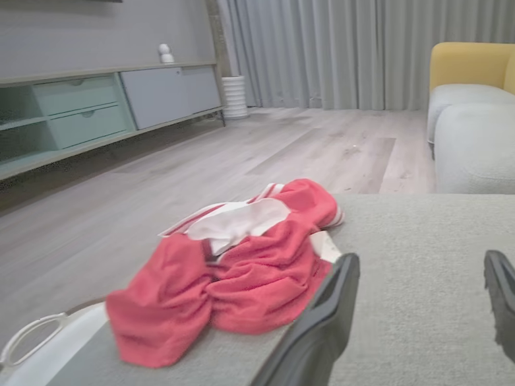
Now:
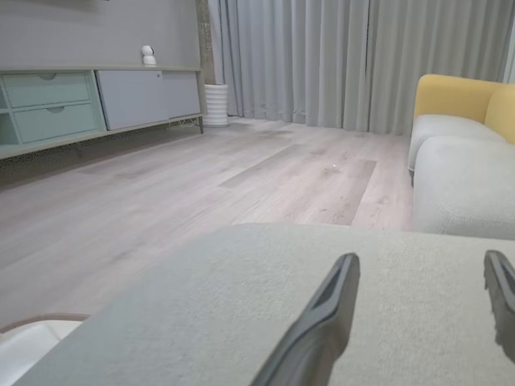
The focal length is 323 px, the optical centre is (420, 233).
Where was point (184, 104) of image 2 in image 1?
[205, 98]
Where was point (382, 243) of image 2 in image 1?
[410, 202]
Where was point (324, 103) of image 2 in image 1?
[338, 85]
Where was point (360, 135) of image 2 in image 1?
[377, 114]
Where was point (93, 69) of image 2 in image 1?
[116, 71]
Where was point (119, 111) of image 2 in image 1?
[144, 111]
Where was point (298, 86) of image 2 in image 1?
[311, 70]
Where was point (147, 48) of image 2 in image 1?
[164, 46]
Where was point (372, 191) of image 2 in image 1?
[394, 167]
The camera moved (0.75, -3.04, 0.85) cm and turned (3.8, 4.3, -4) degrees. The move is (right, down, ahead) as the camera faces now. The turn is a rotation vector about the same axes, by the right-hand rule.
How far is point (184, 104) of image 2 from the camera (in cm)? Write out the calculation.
In image 1: (205, 98)
Lens distortion: too large to triangulate
Estimated depth ≈ 239.0 cm
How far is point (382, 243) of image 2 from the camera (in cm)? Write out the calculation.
In image 1: (410, 202)
Lens distortion: small
Corrected for the turn = (410, 202) rotated by (-3.8, -4.3, 4) degrees = (387, 222)
Shift in y = 222 - 243 = -21 px
Pixels from centre = 222 - 233 = -11 px
Depth = (focal length × move down - pixels from centre × move ahead) / shift = (323 × (-3.04) - (-11) × 0.85) / (-21) = (-981.92 - (-9.35)) / (-21) = -972.57 / (-21) = 46.3 cm
